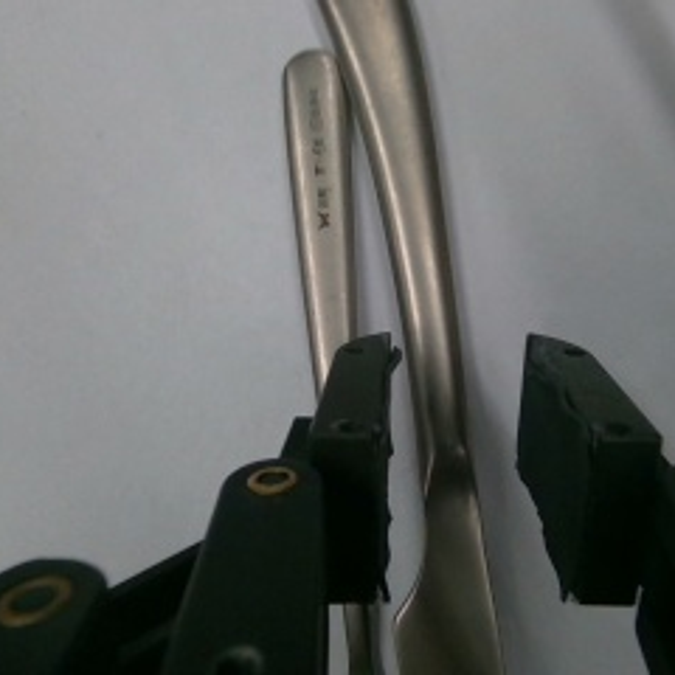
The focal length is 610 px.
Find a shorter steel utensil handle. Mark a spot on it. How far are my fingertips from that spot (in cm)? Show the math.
Where the fingertips would meet: pixel (444, 373), depth ≈ 11.2 cm
Shorter steel utensil handle: pixel (322, 181), depth ≈ 12.3 cm
Ahead = object depth − fingertip depth = 12.3 − 11.2 = 1.1 cm
Right of the fingertips ≈ -2.4 cm
Down from the fingertips ≈ -3.8 cm
Straight-line distance = √(ahead² + right² + down²) = √(1.1² + (-2.4)² + (-3.8)²) = 4.6 cm
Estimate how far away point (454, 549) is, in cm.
11.9
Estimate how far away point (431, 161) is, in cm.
12.3
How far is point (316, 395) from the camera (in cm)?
12.3
